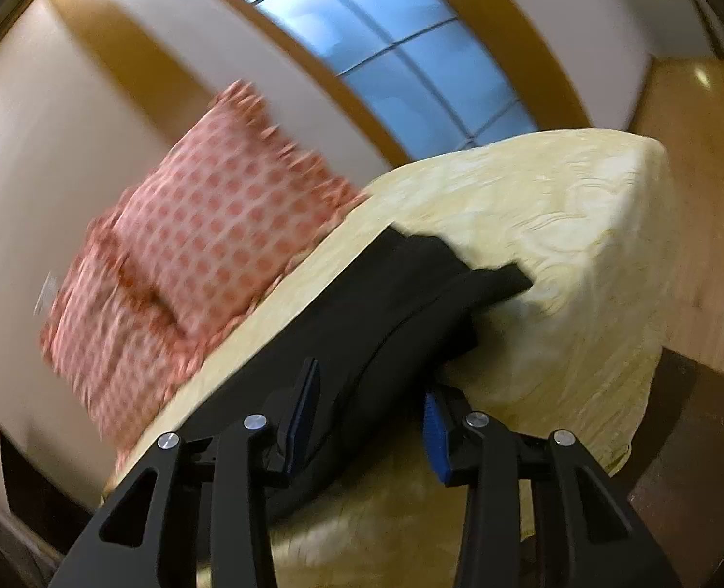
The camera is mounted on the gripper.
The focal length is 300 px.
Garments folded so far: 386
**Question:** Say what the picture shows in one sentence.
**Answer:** A black gripper reaches toward a dark cloth lying on a yellow-covered bed with pink patterned pillows.

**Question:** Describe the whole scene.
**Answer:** A black piece of cloth lies on a bed covered with a pale yellow spread, with the two jaws of a black gripper reaching in from the bottom. Two pink, ruffled pillows with a dotted pattern rest against the wall side of the bed. The view is tilted, with a bluish paned window or panel at the top and a brown floor to the right.

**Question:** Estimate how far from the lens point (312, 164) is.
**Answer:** 54.1 centimeters.

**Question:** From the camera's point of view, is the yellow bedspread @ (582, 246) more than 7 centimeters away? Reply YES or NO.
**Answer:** YES.

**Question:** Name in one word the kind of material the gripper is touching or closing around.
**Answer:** Fabric

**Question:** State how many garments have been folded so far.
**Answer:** So far, 386 garments have been folded.

